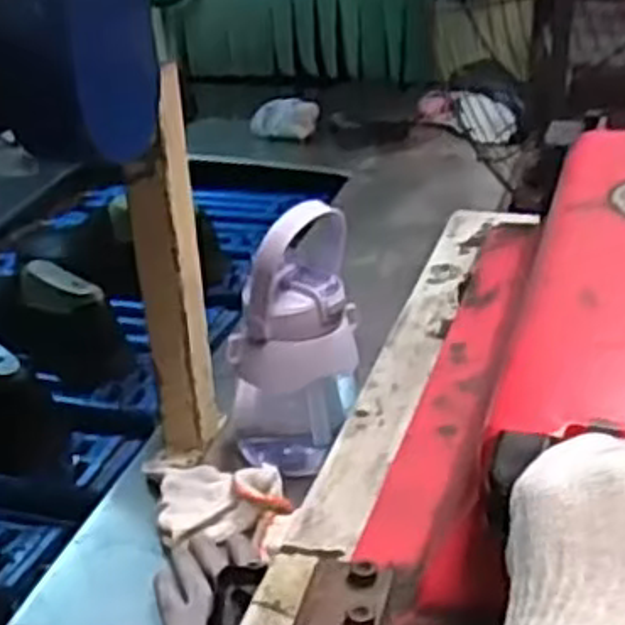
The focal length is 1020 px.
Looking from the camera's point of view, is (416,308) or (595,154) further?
(416,308)

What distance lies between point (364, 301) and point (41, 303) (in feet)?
1.230

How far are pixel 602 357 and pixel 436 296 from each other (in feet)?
1.197

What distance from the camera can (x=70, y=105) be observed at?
24.04 inches

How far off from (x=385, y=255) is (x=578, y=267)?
0.760m

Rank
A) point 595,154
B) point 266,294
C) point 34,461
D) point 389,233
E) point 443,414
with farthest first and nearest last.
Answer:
point 389,233 > point 34,461 > point 266,294 > point 595,154 > point 443,414

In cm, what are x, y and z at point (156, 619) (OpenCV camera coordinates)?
(-11.3, 22.2, 71.8)

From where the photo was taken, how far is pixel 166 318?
0.853 m

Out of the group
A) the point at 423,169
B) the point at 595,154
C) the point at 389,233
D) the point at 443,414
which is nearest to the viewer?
the point at 443,414

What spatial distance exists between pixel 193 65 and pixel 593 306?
1777 mm

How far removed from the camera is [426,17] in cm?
202.5

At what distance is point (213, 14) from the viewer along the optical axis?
212.5cm

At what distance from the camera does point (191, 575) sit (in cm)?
73.4

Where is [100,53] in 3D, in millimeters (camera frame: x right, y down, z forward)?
(-130, -157, 636)

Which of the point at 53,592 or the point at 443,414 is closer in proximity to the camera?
the point at 443,414

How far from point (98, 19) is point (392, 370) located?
303 millimetres

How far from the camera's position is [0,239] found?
147.3 centimetres

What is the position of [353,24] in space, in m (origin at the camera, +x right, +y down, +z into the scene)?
(0.079, -0.562, 2.078)

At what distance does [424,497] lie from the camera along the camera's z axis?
0.517 m

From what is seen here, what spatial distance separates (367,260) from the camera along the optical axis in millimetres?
1295

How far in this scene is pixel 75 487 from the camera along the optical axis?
934 mm

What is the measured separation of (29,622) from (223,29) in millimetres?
1601

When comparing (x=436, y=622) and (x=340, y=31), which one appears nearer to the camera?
(x=436, y=622)
